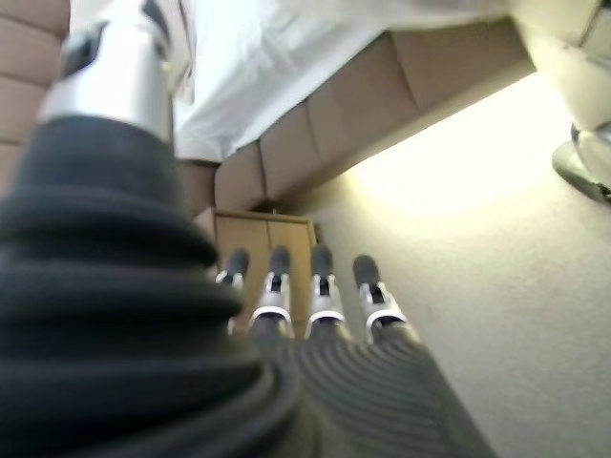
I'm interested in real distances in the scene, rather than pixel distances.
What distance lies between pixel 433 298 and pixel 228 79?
639 millimetres

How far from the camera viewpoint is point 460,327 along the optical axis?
2.017 ft

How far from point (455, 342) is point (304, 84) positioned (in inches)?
24.28

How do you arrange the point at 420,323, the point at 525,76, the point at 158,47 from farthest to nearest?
the point at 420,323, the point at 525,76, the point at 158,47

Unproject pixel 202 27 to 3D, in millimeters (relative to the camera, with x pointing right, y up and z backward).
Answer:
(-175, 402, -681)

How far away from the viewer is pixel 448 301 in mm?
633

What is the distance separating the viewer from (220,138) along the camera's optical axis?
32.48 inches

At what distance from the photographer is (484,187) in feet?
1.96

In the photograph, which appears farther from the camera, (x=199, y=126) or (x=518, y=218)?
(x=199, y=126)

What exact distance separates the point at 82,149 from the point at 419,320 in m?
0.74

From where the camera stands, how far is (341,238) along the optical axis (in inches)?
31.91

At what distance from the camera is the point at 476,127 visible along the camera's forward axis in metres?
0.60

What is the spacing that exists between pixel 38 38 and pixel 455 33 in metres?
1.04

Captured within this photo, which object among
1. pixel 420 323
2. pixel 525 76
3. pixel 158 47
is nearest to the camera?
pixel 158 47

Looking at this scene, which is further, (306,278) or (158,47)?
(306,278)

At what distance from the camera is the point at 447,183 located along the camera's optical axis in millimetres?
640

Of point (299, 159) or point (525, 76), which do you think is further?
point (299, 159)

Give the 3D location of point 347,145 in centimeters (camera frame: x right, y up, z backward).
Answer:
(13.0, 12.8, -60.3)

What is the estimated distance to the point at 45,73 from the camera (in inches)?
33.10

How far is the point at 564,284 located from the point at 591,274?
39 mm

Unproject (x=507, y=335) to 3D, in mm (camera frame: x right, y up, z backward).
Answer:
(413, -232, -561)

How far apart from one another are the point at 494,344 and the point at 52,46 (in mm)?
1299

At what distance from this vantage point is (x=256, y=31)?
0.55 m
